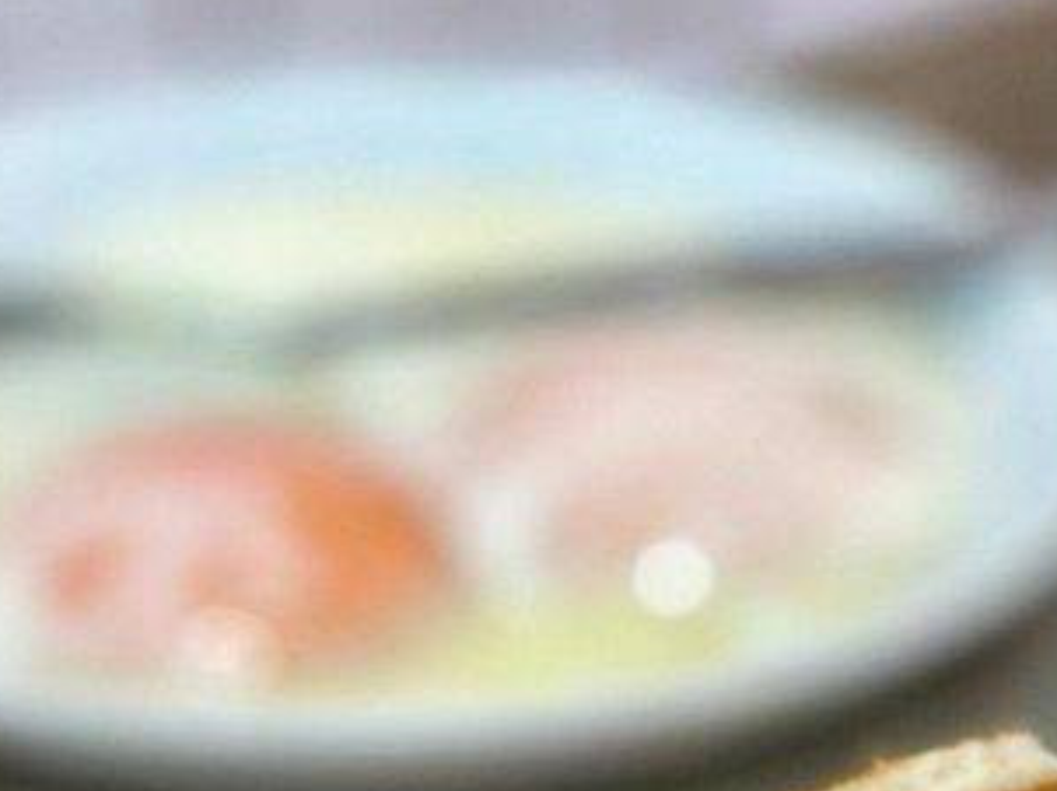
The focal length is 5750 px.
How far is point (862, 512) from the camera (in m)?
0.70
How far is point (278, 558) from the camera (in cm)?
66.8
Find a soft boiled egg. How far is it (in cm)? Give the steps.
Pixel: (691, 449)
Opposite edges: (435, 453), (929, 446)
Size in the image = √((929 − 435)² + (453 − 446)²) = 494 px
Physical size ≈ 6.0 cm
Distance from the camera = focal length × physical size ÷ size in the image = 5750 × 6.0 ÷ 494 = 69.8 cm
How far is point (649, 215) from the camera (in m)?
0.76
